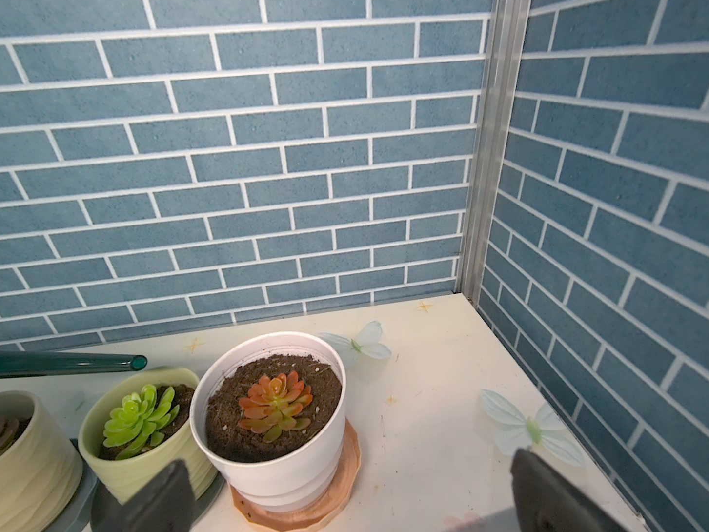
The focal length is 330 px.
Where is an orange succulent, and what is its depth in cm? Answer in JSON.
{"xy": [278, 397], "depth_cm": 28.5}
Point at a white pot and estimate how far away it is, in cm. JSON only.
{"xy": [285, 482], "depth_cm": 25.1}
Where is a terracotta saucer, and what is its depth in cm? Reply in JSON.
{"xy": [292, 525], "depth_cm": 30.0}
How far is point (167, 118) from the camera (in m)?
0.41
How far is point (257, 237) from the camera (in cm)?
51.3
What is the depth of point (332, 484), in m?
0.33
